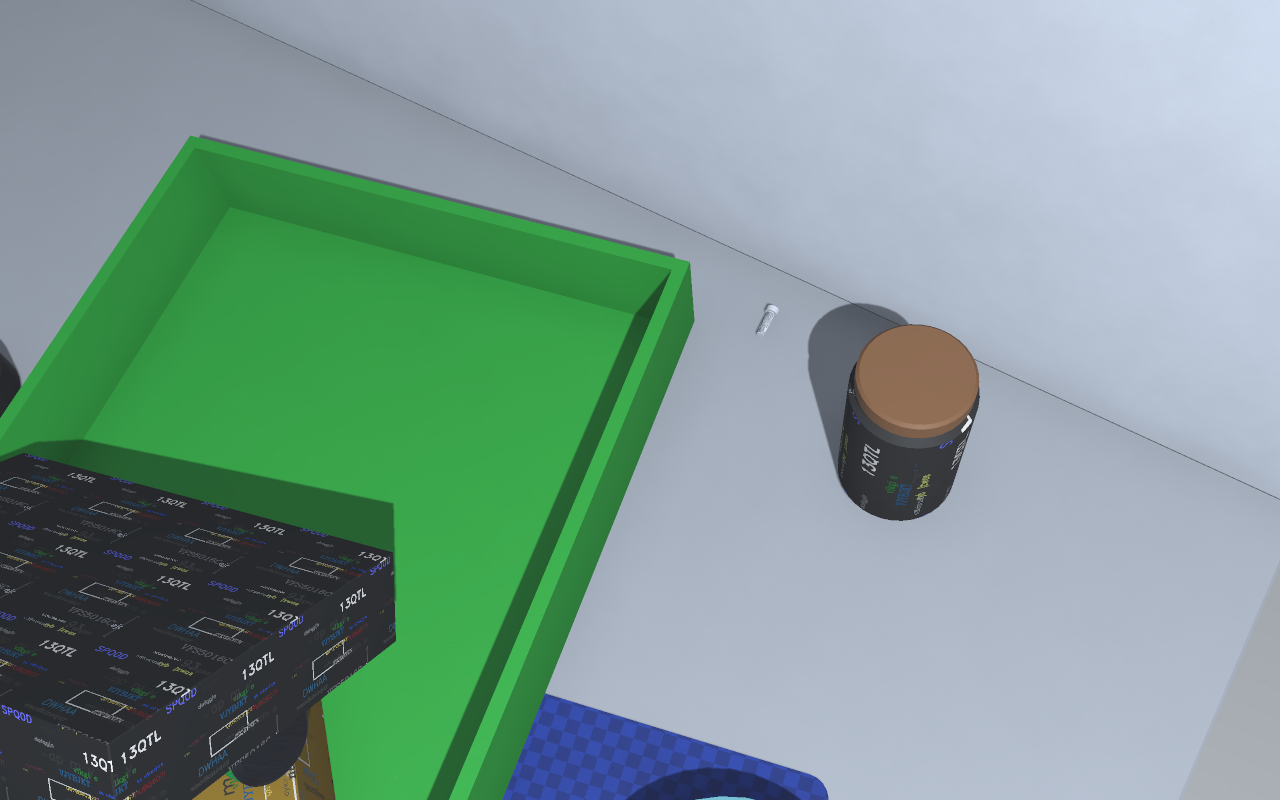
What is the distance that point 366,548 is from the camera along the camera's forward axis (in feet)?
2.286

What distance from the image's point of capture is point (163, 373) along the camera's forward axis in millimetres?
925

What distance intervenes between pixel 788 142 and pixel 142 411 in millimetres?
503

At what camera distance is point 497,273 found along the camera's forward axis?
936mm

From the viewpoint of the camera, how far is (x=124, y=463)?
2.920 feet

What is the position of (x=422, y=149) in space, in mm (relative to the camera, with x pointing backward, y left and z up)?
(-1016, 178, 205)

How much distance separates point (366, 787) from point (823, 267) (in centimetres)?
46.9

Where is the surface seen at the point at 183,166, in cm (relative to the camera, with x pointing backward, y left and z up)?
(-92.8, 34.1, 17.4)

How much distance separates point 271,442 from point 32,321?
0.780 ft

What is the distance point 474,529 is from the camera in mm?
843

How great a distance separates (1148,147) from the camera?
25.27 inches

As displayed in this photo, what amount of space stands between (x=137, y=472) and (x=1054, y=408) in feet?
2.118

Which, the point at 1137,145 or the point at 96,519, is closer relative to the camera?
the point at 1137,145

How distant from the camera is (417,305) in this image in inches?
36.86

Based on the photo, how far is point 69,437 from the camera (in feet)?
2.913

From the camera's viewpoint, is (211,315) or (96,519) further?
(211,315)

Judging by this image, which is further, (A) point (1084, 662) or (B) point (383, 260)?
(B) point (383, 260)
